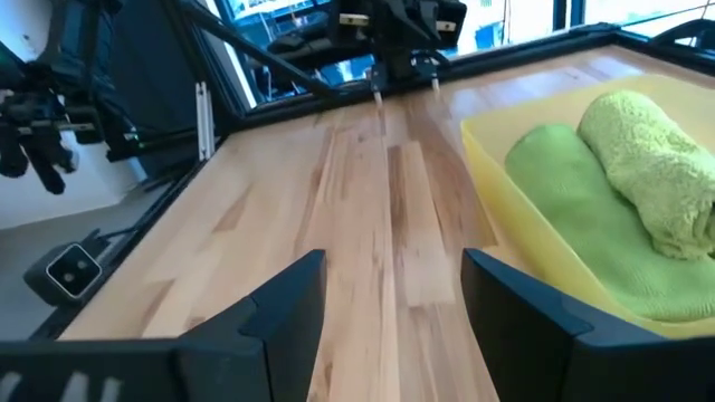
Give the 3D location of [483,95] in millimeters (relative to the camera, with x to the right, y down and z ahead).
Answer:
(199, -175, 589)

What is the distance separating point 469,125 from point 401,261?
6.00 inches

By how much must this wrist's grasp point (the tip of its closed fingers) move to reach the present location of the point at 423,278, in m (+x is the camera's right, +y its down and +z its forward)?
(0.039, 0.041, 0.174)

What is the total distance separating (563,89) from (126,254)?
62.6cm

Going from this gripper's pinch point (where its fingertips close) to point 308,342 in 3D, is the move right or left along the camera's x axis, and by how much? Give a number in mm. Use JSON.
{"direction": "left", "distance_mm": 23}

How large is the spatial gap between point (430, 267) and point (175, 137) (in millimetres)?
594

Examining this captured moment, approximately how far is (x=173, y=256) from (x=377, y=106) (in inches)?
17.08

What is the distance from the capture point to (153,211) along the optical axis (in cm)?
50.6

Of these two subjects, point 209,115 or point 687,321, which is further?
point 209,115

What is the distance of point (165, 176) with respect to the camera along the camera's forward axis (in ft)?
2.041

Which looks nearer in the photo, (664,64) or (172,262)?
(172,262)

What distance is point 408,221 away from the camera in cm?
35.1

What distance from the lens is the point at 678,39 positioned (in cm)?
52.5

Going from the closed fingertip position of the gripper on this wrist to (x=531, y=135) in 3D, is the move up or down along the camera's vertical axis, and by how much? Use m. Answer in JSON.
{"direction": "up", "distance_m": 0.080}

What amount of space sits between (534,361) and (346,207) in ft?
1.102

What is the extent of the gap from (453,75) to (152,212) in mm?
563

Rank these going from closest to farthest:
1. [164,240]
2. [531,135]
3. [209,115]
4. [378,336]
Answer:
[378,336] → [531,135] → [164,240] → [209,115]

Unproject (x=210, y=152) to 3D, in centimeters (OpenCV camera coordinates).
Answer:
(-27.8, -9.3, 66.8)

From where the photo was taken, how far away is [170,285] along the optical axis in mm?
358

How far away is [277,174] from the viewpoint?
1.716 ft

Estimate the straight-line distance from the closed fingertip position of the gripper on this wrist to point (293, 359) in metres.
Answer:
0.046

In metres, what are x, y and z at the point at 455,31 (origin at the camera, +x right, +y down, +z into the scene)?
(0.119, -0.216, 0.456)

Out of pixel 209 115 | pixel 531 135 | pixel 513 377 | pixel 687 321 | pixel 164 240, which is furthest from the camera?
pixel 209 115

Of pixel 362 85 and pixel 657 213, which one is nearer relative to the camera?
pixel 657 213

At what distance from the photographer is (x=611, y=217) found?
23.6 cm

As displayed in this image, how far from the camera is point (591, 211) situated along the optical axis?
0.810 feet

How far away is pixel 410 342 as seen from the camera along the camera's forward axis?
238 millimetres
